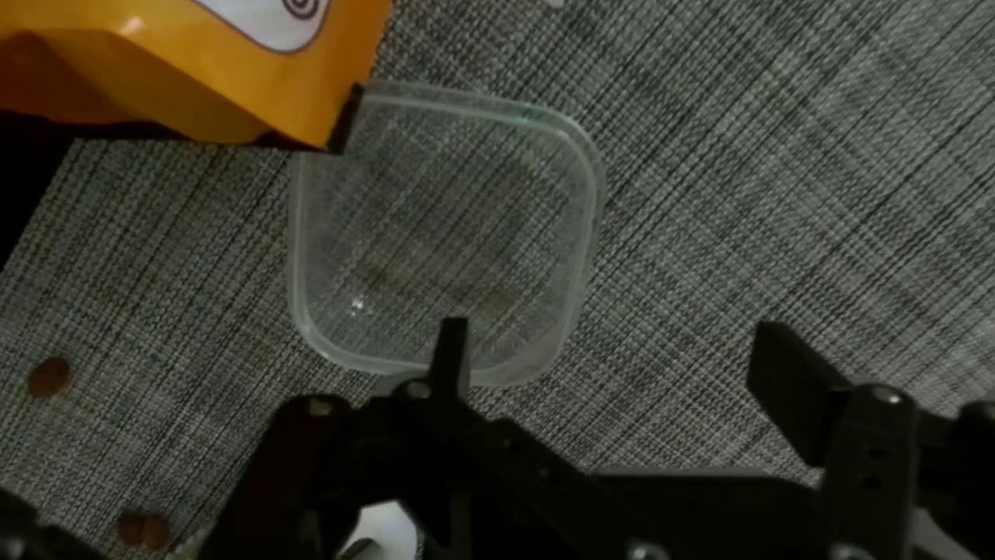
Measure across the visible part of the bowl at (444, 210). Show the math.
Actual size ~ 10.5 cm
Edges: (289, 214), (592, 254)
Apparent size = sqrt((592 - 289)**2 + (254 - 214)**2) = 306 px
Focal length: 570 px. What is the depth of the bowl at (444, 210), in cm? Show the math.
Distance = focal length * actual size / apparent size = 570 * 10.5 / 306 = 19.6 cm
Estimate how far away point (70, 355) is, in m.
0.212
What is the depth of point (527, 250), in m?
0.201
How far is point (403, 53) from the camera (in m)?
0.178
